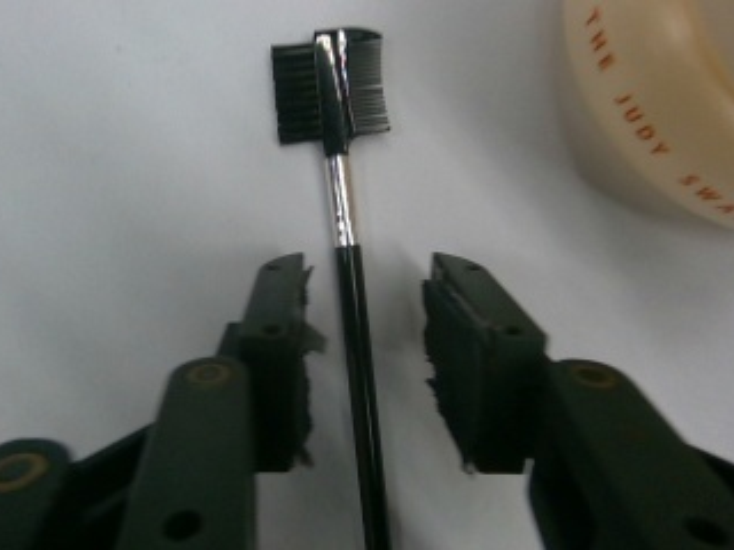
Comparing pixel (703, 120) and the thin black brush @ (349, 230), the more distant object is the thin black brush @ (349, 230).
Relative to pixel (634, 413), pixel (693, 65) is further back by 22 mm.
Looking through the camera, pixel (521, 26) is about 121 mm away.
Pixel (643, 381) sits 124 mm from the camera.
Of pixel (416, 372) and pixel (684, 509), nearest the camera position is pixel (684, 509).
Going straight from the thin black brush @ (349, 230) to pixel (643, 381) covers 78 mm.
